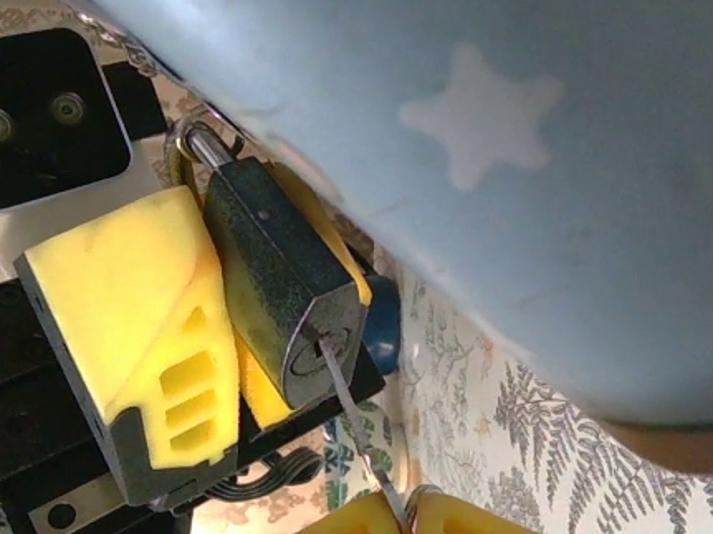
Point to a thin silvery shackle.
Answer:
[202, 143]

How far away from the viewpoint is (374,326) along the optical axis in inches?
19.50

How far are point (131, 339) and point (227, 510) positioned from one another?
0.653 metres

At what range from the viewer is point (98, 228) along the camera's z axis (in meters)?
0.108

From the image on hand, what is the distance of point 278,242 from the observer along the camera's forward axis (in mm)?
94

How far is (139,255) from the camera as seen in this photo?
10.5 centimetres

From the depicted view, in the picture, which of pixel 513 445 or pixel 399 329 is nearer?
pixel 513 445

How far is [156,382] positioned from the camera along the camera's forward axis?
0.111 m

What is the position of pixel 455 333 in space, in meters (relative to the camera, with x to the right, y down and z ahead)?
(0.056, 0.037, 0.360)

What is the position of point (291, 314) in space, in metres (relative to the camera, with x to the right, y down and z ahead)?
(-0.009, 0.007, 0.095)

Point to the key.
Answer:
(361, 443)

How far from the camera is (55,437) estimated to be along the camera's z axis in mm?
157

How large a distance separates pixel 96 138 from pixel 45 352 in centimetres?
6.1

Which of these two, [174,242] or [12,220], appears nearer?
[174,242]

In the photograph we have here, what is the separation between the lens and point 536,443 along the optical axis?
0.823 ft

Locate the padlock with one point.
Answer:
(278,285)

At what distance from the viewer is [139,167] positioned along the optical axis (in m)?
0.189

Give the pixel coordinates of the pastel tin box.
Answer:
(609, 138)

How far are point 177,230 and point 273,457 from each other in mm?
121

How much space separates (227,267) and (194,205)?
0.43 inches
